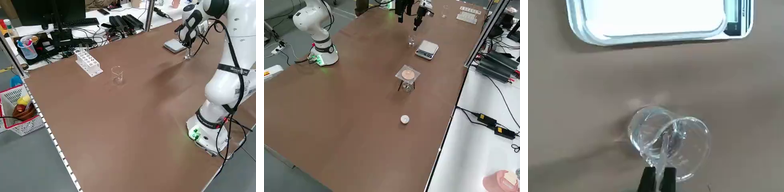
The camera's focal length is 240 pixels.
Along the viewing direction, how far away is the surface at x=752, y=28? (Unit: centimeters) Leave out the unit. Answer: 30.6
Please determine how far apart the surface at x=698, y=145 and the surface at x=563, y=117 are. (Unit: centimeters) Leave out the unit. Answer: 13.9
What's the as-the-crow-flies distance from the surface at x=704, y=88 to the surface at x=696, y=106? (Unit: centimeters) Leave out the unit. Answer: 2.4
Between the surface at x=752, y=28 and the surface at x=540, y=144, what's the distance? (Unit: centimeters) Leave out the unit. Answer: 27.8
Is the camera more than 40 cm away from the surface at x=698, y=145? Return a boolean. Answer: false
